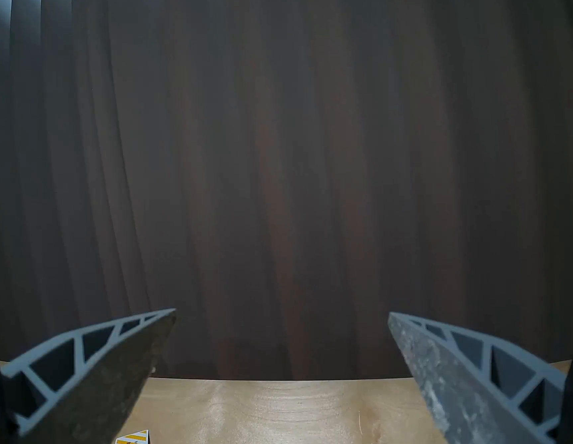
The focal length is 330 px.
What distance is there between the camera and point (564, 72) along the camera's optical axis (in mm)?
706

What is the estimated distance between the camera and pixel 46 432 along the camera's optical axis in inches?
2.03

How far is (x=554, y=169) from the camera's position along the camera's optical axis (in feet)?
2.442

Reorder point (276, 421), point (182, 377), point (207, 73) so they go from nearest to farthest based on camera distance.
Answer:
point (276, 421) → point (207, 73) → point (182, 377)

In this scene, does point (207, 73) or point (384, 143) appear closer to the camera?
point (384, 143)

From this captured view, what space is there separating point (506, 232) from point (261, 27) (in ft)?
2.895

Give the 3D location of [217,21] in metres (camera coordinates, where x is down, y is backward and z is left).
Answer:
(-0.614, -0.937, 0.210)

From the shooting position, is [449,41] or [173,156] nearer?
[449,41]

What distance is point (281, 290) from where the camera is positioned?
979 mm

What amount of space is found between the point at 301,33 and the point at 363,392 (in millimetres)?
888

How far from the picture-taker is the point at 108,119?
1.055 meters

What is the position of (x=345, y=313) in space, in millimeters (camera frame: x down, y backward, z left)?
(269, -938, -173)

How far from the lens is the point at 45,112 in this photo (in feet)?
3.684

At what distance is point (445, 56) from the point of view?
2.566 feet

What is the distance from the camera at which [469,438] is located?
0.067 metres

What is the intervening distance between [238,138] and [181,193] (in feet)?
0.851

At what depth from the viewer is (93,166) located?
3.564 ft

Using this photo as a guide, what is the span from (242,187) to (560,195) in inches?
34.16

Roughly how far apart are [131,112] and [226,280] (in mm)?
642

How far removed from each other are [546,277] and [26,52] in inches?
77.92

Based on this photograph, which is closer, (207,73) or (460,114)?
(460,114)

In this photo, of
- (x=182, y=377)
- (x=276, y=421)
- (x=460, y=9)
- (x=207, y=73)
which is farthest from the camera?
(x=182, y=377)

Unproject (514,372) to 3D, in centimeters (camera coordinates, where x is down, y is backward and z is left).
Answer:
(3.5, -6.7, -5.3)
